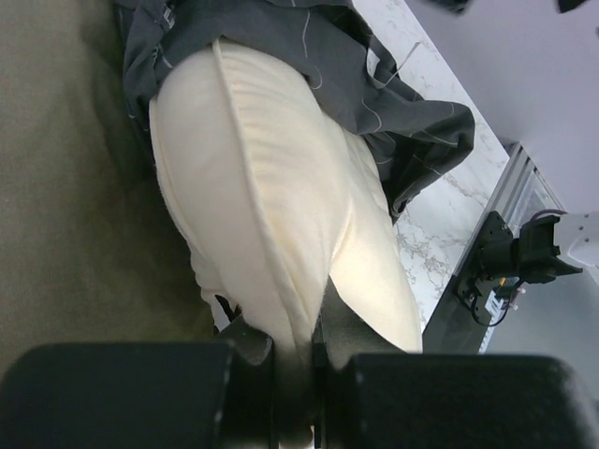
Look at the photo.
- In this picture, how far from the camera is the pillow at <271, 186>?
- approx. 11.5 cm
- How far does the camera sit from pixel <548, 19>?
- approx. 60.0 cm
